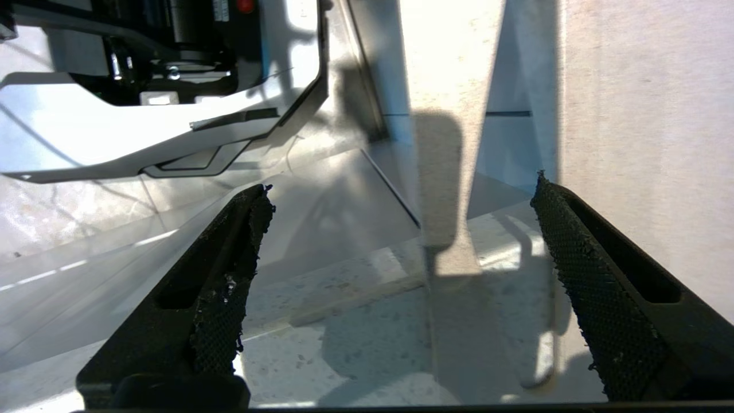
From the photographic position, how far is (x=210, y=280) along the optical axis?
76 mm

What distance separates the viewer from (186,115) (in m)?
0.665

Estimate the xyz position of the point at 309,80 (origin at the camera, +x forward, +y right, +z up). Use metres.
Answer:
(0.675, -0.103, 0.229)

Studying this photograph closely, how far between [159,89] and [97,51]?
0.505 ft

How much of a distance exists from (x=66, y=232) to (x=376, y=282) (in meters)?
1.042

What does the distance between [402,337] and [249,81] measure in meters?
0.633

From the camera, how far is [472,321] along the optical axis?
134 millimetres

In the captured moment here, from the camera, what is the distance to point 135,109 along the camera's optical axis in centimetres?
65.3

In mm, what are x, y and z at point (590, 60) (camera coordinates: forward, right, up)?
(114, 70, 45)

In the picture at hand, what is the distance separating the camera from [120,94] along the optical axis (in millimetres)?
710

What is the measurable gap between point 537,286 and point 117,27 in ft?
2.500

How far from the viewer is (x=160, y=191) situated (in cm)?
89.9

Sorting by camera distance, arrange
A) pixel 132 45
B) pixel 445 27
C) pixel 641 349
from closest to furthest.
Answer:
pixel 641 349
pixel 445 27
pixel 132 45

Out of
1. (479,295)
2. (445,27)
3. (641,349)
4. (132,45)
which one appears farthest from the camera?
(132,45)

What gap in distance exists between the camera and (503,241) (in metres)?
0.132

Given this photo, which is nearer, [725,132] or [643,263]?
[643,263]

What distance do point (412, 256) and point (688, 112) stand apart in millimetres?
105

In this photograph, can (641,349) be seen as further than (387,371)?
No

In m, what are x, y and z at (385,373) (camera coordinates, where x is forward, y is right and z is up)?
(0.142, 0.007, -0.065)

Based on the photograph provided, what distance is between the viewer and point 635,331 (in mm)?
68

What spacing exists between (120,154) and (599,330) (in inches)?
30.44

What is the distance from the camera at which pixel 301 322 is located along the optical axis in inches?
5.31

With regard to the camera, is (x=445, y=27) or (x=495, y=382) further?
(x=495, y=382)
